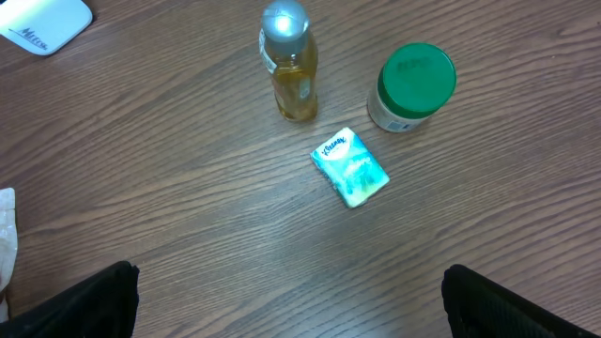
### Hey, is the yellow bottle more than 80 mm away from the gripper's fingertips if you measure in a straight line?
yep

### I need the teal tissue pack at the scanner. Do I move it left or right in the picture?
left

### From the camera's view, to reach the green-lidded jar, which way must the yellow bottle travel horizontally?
right

